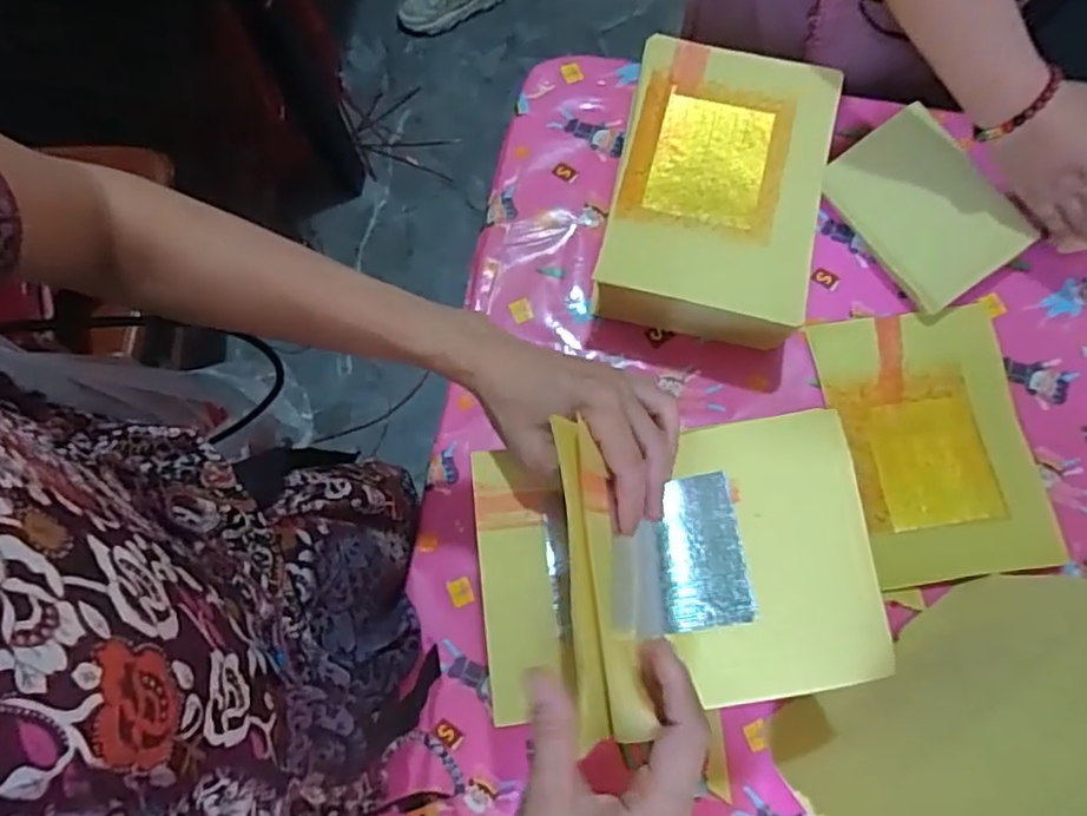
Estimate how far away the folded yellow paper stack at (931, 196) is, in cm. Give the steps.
Opposite edges: (863, 138), (985, 279)
True span: about 16.6 cm
Span in the image = sqrt((985 - 863)^2 + (279 - 138)^2) = 186 px
Focal length: about 730 px
Depth = focal length * true span / span in the image = 730 * 16.6 / 186 = 65.2 cm
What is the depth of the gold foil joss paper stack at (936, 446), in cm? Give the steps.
Opposite edges: (894, 315), (974, 577)
True span: about 23.3 cm
Span in the image = sqrt((974 - 894)^2 + (577 - 315)^2) = 274 px
Depth = focal length * true span / span in the image = 730 * 23.3 / 274 = 62.1 cm
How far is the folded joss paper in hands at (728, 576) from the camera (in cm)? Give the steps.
Opposite edges: (567, 421), (639, 743)
True span: about 18.5 cm
Span in the image = sqrt((639 - 567)^2 + (743 - 421)^2) = 330 px
Depth = focal length * true span / span in the image = 730 * 18.5 / 330 = 40.9 cm
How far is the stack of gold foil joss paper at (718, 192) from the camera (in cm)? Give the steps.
Opposite edges: (745, 52), (689, 336)
True span: about 25.0 cm
Span in the image = sqrt((745 - 689)^2 + (336 - 52)^2) = 289 px
Depth = focal length * true span / span in the image = 730 * 25.0 / 289 = 63.1 cm
